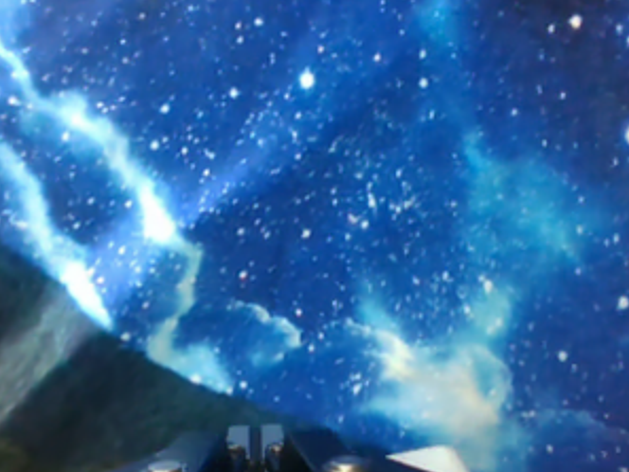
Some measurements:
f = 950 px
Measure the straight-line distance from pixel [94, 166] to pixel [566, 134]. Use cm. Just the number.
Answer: 16.3
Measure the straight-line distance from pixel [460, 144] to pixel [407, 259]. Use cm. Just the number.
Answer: 4.5
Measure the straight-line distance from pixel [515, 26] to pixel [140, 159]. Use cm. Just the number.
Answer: 13.3
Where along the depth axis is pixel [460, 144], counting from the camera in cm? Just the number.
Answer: 33.2
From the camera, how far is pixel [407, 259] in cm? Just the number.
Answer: 34.5
